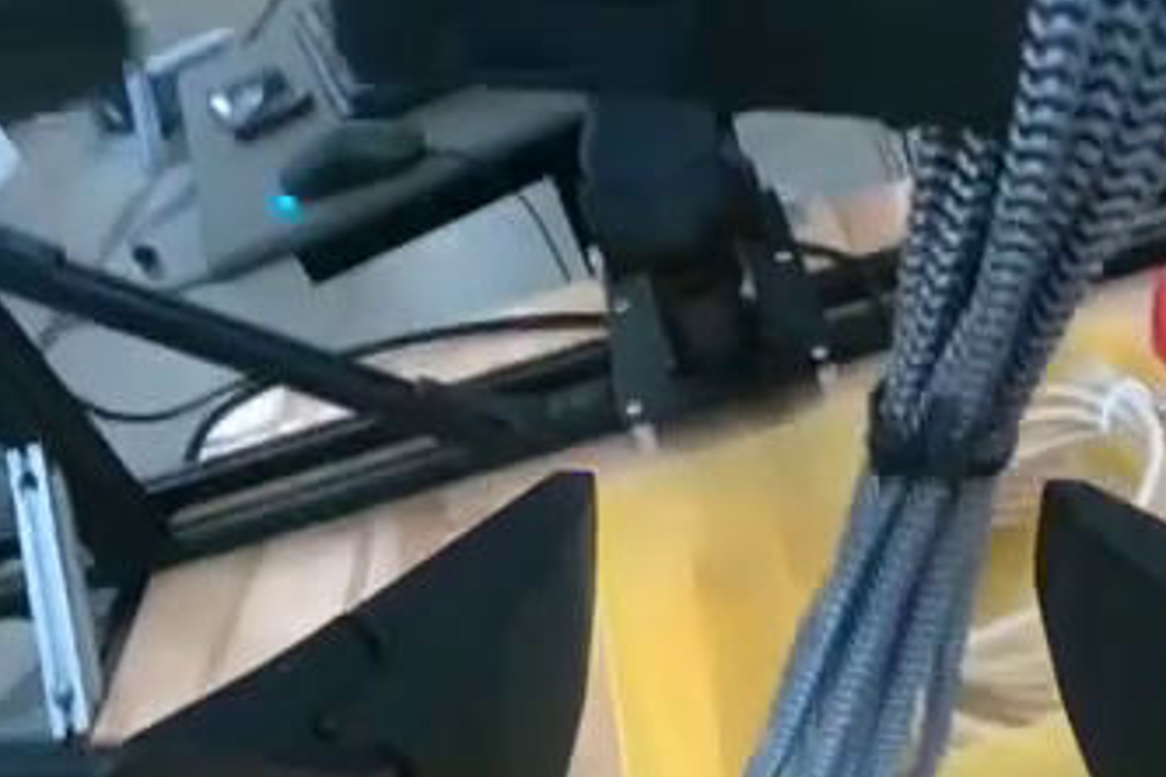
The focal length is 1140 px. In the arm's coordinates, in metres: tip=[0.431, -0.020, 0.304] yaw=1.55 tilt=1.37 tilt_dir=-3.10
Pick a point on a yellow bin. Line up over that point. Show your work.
Yellow bin: at (639, 708)
Going straight down, the gripper lands: below the picture
Gap right in the picture ≈ -0.133 m
Gap up in the picture ≈ 0.246 m
Picture right, in the arm's axes = (cos(yaw), sin(yaw)) = (cos(1.55), sin(1.55)) = (0.021, 1.000)
Picture up, in the arm's axes = (-sin(yaw), cos(yaw)) = (-1.000, 0.021)
Move = gap right × picture right + gap up × picture up = -0.133 × (0.021, 1.000) + 0.246 × (-1.000, 0.021) = (-0.249, -0.128) m
Goal = tip + move = (0.431, -0.020) + (-0.249, -0.128) = (0.182, -0.148) m
Length of the move = √((-0.249)² + (-0.128)²) = 0.280 m
Lined up before the move (within 0.02 m)? 0.280 ≥ 0.02, so no
